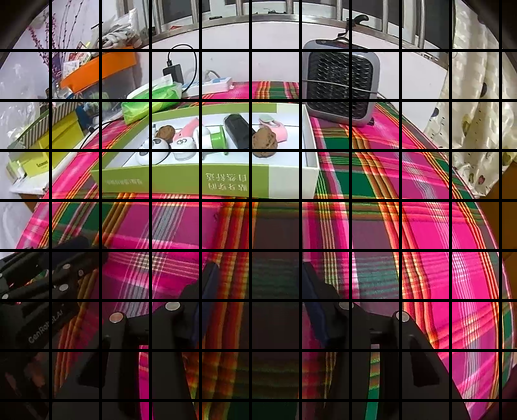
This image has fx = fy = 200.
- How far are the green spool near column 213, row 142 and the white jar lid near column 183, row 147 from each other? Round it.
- 4 centimeters
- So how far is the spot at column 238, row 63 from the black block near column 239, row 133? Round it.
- 44 centimeters
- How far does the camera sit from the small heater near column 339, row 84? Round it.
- 21 centimeters
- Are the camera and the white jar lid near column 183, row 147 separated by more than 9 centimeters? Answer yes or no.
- yes
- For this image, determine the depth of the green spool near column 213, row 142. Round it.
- 20 centimeters
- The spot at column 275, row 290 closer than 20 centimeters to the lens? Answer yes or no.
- yes
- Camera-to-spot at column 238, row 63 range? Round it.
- 46 centimeters
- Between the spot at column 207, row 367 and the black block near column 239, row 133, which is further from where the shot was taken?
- the black block near column 239, row 133
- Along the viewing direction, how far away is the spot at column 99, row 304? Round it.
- 11 centimeters
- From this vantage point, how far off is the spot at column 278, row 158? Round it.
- 20 centimeters
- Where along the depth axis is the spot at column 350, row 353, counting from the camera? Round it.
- 5 centimeters
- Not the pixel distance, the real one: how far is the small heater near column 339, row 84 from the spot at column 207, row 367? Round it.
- 33 centimeters
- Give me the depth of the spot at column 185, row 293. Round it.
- 8 centimeters
